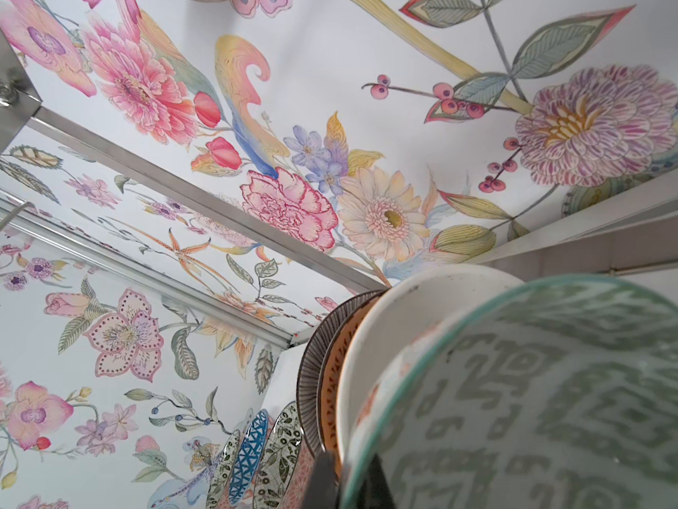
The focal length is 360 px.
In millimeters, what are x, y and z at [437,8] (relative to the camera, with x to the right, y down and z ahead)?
(59, -136, 217)

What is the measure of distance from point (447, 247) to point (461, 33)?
0.665 ft

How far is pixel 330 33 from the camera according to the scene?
0.25 metres

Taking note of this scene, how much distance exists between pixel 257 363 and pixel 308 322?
193 mm

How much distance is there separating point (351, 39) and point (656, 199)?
8.62 inches

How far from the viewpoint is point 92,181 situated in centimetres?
53.8

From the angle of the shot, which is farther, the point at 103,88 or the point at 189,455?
the point at 189,455

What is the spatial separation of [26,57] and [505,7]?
1.429ft

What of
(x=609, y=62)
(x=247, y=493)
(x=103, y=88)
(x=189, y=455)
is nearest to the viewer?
(x=609, y=62)

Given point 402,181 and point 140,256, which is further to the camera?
point 140,256

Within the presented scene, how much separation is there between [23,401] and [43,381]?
39 mm

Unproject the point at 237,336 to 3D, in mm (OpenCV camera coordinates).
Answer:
(-236, 179, 834)

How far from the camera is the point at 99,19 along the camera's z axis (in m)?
0.30

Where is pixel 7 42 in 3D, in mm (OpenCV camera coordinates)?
(-167, -100, 186)

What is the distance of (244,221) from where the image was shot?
0.25m

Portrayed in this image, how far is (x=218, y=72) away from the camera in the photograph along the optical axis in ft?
1.01

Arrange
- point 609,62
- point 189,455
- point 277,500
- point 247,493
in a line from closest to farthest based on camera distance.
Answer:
1. point 609,62
2. point 277,500
3. point 247,493
4. point 189,455

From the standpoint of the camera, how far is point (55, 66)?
14.22 inches

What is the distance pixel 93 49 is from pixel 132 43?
0.160 feet

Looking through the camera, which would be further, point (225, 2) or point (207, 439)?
point (207, 439)

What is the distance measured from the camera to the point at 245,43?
0.909 feet

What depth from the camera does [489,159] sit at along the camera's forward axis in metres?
0.28

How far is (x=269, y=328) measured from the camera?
83.9cm
